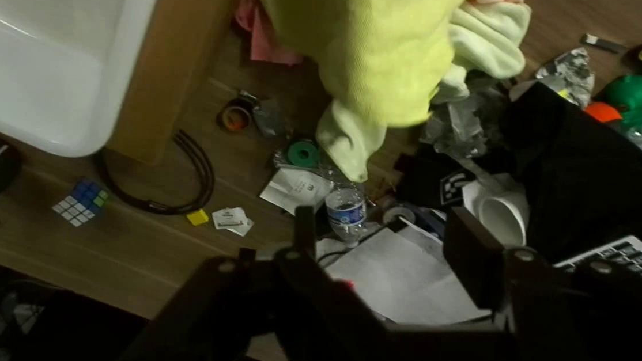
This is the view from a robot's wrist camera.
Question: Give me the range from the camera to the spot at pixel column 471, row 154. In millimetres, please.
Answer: 629 millimetres

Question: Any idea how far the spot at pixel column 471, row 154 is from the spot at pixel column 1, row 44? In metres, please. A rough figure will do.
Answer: 0.57 metres

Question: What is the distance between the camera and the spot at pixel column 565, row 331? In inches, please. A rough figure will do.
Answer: 3 inches

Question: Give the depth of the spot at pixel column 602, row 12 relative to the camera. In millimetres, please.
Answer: 559 millimetres

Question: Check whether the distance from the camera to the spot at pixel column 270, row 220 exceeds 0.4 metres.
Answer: yes

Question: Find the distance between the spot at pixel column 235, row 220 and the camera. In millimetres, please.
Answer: 788 millimetres

